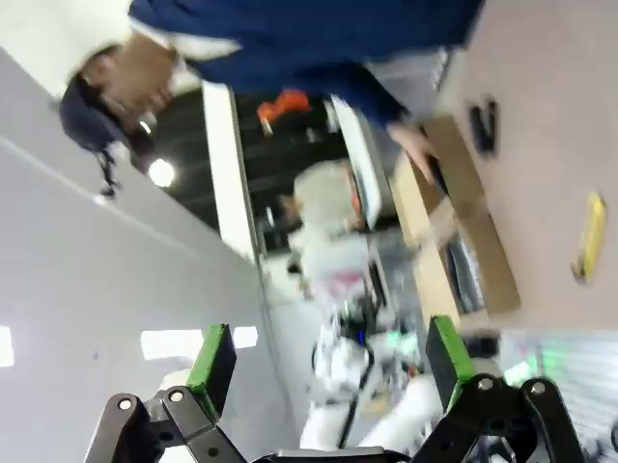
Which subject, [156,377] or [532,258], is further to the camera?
[156,377]

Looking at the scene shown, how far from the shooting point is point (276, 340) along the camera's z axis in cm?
620.5

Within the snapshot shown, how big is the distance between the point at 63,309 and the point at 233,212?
453.5cm

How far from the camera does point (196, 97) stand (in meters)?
6.199

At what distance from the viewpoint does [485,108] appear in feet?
1.878

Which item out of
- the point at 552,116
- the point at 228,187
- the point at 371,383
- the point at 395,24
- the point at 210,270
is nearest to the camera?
the point at 552,116

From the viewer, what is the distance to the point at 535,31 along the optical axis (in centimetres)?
37.2

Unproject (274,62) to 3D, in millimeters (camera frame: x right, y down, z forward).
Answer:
(-67, -347, 624)

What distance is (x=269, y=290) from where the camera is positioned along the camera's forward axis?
6310mm

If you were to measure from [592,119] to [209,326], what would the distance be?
12.337 ft

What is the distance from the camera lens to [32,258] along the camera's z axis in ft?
4.664

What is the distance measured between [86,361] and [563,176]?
219.6 cm

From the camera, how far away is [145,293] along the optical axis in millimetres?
2552

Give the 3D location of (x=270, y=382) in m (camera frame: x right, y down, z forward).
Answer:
(-0.607, 2.272, 5.275)

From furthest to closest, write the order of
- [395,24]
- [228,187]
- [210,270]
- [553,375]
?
[228,187]
[210,270]
[553,375]
[395,24]

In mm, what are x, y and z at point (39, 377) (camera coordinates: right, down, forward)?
(-1301, 664, 1241)

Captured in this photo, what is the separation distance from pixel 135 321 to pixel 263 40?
2302mm

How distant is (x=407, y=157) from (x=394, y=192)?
0.664ft

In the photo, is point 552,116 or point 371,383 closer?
point 552,116

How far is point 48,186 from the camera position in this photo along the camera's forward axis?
165.6 centimetres

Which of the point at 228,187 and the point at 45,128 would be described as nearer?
the point at 45,128

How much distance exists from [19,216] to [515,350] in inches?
87.90

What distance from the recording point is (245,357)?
4518mm
